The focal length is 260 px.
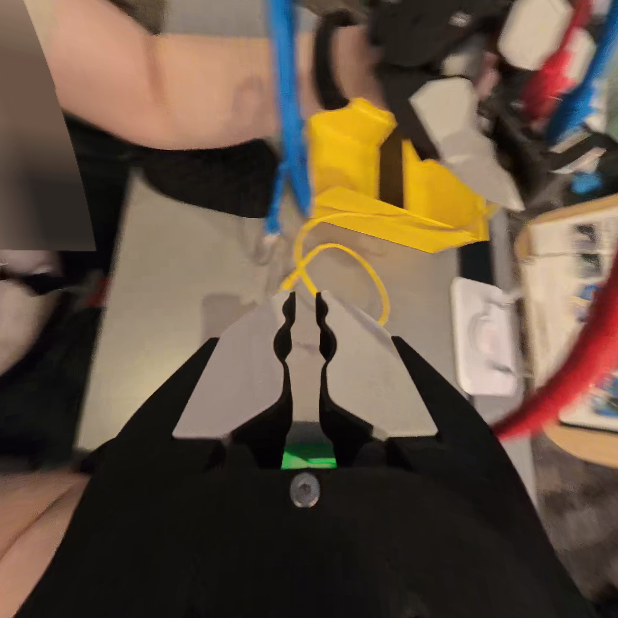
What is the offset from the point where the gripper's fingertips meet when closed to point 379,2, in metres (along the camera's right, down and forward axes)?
(0.043, -0.172, 0.006)

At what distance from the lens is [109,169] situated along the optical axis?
423 mm

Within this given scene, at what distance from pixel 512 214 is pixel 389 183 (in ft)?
7.45

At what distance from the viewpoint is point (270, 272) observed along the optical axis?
0.38 meters

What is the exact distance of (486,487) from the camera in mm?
54

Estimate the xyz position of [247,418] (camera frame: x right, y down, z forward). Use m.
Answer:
(-0.016, 0.028, 0.067)

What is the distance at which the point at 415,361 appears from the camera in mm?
86

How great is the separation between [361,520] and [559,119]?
0.17 metres

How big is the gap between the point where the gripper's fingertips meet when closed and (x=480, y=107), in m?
0.20

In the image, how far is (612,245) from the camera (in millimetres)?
343

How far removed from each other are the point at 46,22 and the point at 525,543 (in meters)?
0.39

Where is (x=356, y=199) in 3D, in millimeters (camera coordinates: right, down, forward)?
(62, -143, 340)

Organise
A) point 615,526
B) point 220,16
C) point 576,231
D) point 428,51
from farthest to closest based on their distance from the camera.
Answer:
point 615,526 → point 220,16 → point 576,231 → point 428,51

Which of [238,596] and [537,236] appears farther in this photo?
[537,236]

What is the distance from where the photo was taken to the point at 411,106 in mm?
161

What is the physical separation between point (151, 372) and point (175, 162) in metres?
0.26

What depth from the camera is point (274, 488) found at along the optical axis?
0.05 meters

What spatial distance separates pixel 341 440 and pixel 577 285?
0.47m

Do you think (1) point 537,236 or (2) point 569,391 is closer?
(2) point 569,391

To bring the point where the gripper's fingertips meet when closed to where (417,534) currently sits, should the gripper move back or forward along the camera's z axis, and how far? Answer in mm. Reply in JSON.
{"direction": "back", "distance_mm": 101}

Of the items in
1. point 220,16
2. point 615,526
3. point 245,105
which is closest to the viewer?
point 245,105

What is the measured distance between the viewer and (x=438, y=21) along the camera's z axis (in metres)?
0.14

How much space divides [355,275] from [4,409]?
0.52 metres

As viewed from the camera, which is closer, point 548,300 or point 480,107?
point 480,107

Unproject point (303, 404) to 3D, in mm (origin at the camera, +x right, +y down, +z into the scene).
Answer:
(-8, 133, 363)

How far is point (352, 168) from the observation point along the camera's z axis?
0.47 metres

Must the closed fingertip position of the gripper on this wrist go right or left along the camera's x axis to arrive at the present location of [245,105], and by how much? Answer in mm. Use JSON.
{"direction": "left", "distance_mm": 63}
